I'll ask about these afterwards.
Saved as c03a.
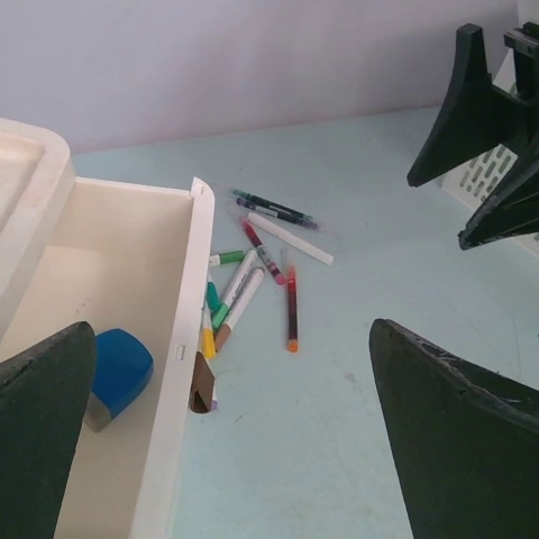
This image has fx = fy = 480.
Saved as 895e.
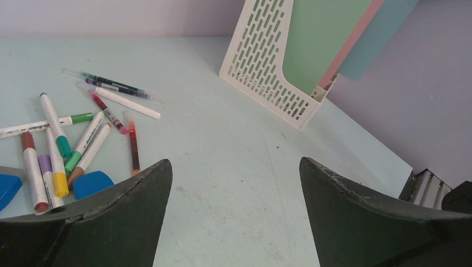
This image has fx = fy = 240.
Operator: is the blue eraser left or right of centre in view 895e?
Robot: left
